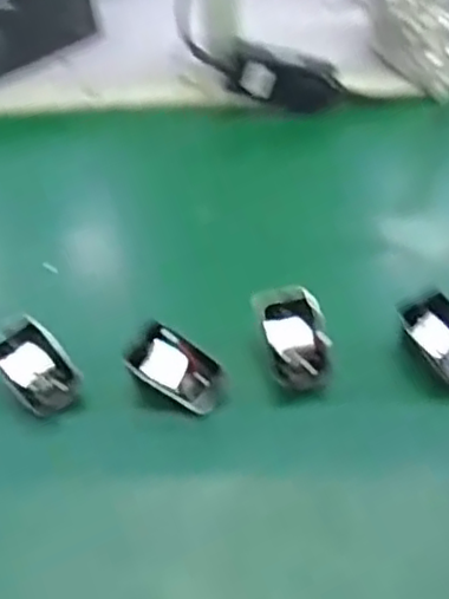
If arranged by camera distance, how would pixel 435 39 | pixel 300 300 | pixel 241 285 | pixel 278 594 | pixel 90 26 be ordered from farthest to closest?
pixel 241 285
pixel 90 26
pixel 435 39
pixel 300 300
pixel 278 594

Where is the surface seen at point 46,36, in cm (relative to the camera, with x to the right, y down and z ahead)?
(-21.4, -31.6, 89.3)

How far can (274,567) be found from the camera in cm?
52.0

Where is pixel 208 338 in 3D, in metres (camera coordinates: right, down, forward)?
(-0.022, 0.053, 1.078)

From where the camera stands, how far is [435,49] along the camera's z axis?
2.647 ft

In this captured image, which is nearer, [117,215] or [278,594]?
[278,594]

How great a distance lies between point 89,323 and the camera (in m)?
1.110

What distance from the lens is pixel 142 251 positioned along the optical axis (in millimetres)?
1072

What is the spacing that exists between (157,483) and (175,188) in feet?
1.847

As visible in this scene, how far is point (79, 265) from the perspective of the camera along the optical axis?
109.6 centimetres

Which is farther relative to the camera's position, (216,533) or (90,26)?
(90,26)

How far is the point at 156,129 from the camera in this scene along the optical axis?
1013 mm

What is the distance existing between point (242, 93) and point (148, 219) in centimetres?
31.7

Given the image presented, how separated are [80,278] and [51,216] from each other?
3.81 inches

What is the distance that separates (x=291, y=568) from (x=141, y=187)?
2.104 ft

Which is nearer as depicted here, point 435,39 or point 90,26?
point 435,39

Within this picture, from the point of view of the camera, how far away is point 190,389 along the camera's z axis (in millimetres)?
571

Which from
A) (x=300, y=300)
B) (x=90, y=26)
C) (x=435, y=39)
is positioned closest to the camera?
(x=300, y=300)

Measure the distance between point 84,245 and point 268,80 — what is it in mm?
430

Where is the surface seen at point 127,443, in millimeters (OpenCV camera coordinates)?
(-69, 101, 556)

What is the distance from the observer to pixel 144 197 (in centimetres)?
105.4

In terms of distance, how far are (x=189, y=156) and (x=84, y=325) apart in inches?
11.51

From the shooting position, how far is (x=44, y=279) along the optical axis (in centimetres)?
109.7
